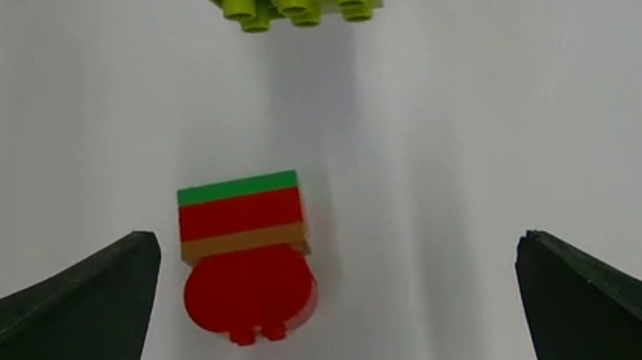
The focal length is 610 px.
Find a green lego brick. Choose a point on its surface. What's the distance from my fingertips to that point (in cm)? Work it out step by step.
Where the fingertips would meet: pixel (335, 253), depth ≈ 14.9 cm
Green lego brick: pixel (285, 180), depth ≈ 31.4 cm
Forward = object depth - fingertip depth = 31.4 - 14.9 = 16.5 cm
Right of the fingertips ≈ -2.9 cm
Down from the fingertips ≈ -1.4 cm
Total distance = √(forward² + right² + down²) = √(16.5² + (-2.9)² + (-1.4)²) = 16.8 cm
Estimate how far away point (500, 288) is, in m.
0.316
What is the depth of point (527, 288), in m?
0.144
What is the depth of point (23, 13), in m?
0.400
